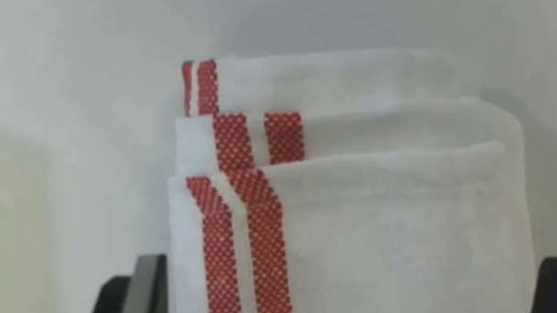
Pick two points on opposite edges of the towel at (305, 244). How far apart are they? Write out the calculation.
True span ≈ 11.0 cm
Edges: (170, 246), (532, 243)
Apparent span = √((532 − 170)² + (246 − 243)²) = 362 px
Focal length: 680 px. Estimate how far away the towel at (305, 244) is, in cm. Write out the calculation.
Distance from the camera = focal length × true span / apparent span = 680 × 11.0 / 362 = 20.7 cm
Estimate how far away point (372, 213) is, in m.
0.203
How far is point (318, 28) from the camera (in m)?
0.227
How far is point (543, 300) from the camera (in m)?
0.158
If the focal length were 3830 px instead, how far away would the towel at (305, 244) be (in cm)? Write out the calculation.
Distance from the camera = focal length × true span / apparent span = 3830 × 11.0 / 362 = 116.4 cm
